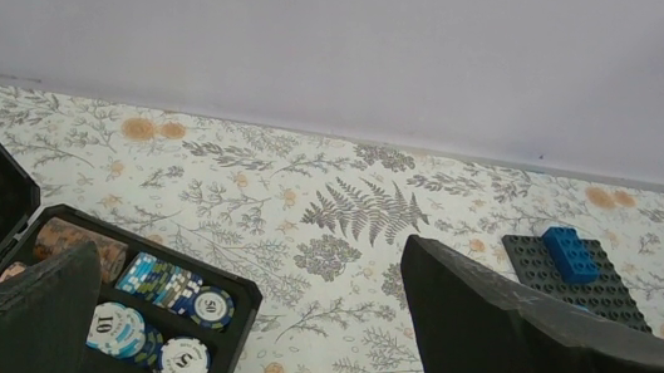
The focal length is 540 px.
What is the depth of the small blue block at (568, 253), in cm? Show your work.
Physical span ≈ 6.9 cm
Edges: (552, 227), (585, 282)
Span in pixels = √((585 - 552)² + (282 - 227)²) = 64 px
Depth = focal length × physical span / span in pixels = 540 × 6.9 / 64 = 58.2 cm
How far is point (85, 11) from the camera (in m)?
0.580
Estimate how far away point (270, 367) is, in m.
0.476
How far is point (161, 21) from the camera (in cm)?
59.0
